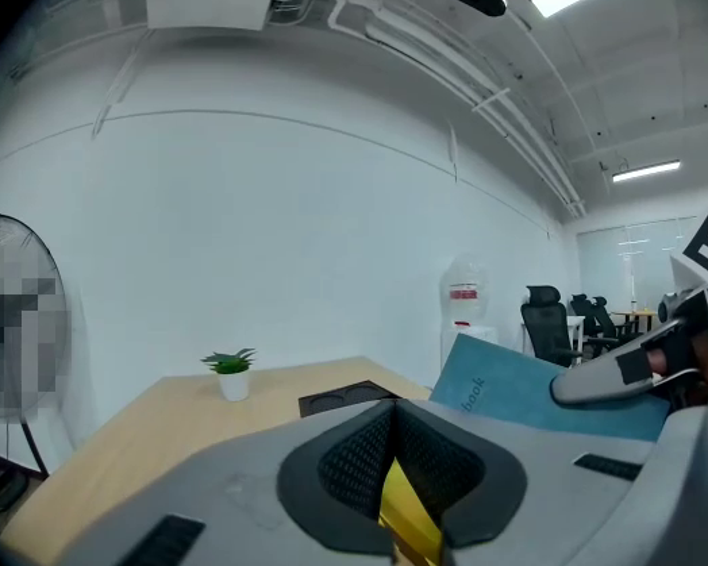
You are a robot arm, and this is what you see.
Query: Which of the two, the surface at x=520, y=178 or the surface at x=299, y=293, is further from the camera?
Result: The surface at x=520, y=178.
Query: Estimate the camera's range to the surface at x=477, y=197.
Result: Around 1.62 meters.
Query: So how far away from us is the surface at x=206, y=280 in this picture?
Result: Around 0.83 meters.
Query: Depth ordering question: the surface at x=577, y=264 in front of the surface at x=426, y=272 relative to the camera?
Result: No.
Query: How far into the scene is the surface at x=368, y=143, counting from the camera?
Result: Around 1.21 meters.
